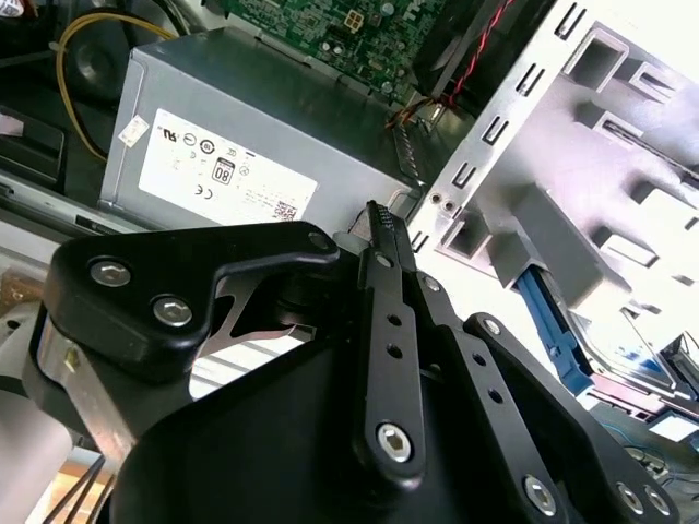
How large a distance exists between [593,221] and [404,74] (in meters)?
0.21

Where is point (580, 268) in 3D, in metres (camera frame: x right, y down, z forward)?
(0.141, 0.006, 0.261)

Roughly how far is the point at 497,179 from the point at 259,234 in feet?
0.97

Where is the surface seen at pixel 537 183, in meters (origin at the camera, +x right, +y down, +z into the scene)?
(0.157, -0.062, 0.357)

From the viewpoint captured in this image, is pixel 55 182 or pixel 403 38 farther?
pixel 403 38

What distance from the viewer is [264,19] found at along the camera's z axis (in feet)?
0.96

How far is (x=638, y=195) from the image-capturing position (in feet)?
1.16

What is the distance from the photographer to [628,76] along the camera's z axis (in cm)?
29.4

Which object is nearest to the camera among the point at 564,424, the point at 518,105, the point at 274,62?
the point at 564,424

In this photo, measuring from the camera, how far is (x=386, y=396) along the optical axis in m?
0.07

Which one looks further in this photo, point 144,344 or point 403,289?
point 403,289

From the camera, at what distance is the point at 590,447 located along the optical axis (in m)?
0.09

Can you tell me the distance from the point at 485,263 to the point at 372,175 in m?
0.24

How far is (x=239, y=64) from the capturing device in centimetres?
23.0

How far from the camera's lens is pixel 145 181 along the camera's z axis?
0.21 meters

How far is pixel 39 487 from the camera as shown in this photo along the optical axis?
1.276 ft

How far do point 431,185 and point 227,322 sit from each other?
0.12m

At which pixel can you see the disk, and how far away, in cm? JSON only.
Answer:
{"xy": [647, 360], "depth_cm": 30.8}
